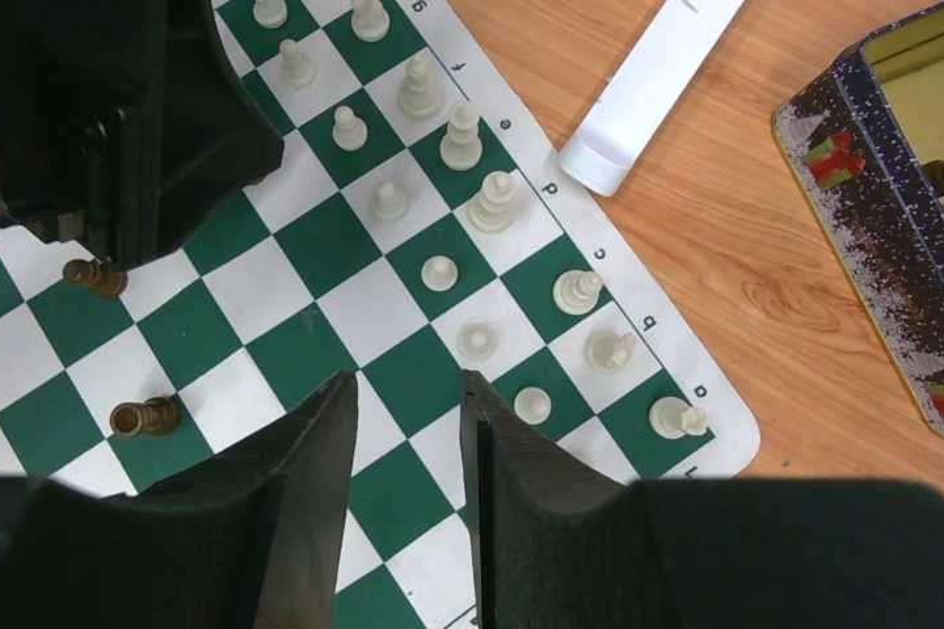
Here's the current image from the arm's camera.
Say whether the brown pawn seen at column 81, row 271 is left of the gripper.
yes

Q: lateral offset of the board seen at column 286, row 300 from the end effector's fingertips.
For the board seen at column 286, row 300: 5.9cm left.

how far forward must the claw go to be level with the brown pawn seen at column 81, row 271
Estimated 8.0cm.

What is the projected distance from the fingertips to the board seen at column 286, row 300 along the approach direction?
8.6cm or so.

